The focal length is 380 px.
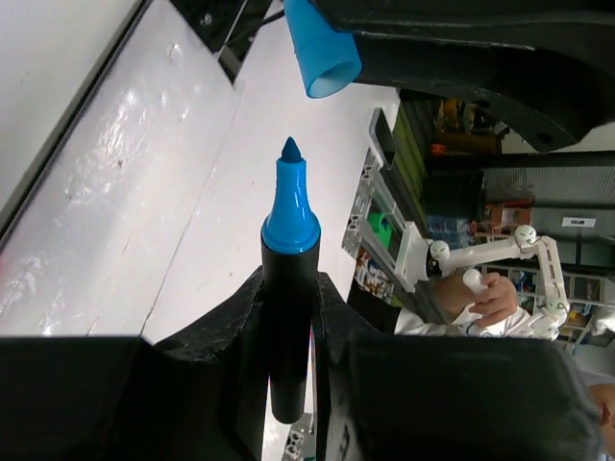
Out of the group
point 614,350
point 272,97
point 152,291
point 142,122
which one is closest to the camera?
point 142,122

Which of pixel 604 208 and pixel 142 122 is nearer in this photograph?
pixel 142 122

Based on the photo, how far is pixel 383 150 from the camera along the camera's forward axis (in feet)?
2.847

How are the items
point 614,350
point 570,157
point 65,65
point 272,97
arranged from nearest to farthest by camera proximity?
point 65,65 < point 272,97 < point 570,157 < point 614,350

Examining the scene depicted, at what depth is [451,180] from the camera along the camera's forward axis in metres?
4.162

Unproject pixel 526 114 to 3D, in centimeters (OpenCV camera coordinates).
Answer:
(9.0, -4.9, 15.4)

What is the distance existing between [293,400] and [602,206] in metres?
4.931

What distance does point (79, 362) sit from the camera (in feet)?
0.105

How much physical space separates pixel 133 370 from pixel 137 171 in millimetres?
367

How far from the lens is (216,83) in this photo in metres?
0.439

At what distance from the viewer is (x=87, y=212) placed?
324 millimetres

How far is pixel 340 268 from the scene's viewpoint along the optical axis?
749 mm

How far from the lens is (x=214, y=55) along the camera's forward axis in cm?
43.2

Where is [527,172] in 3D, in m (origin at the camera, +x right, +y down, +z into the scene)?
(2.283, -0.640, 3.893)

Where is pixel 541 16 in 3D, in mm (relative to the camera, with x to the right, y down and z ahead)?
(65, -61, 104)

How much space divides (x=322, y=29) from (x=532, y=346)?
0.103 meters

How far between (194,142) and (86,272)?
0.581 ft

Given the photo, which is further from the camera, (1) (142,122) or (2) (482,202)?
(2) (482,202)

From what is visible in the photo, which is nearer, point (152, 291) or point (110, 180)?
point (110, 180)

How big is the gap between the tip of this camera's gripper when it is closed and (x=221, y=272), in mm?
342

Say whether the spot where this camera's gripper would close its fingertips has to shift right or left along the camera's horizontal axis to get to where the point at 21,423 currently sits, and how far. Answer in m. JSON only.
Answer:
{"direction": "left", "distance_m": 0.016}

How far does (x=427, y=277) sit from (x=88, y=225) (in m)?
0.848

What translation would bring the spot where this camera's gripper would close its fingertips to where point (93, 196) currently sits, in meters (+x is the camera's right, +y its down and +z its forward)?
(-0.180, -0.049, 0.177)

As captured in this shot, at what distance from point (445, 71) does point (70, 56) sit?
309 millimetres

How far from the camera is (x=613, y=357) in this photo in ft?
12.570

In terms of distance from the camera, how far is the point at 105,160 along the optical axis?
13.13 inches

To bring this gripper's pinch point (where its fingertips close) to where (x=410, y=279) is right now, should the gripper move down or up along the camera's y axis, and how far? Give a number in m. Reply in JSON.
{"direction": "down", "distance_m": 0.103}
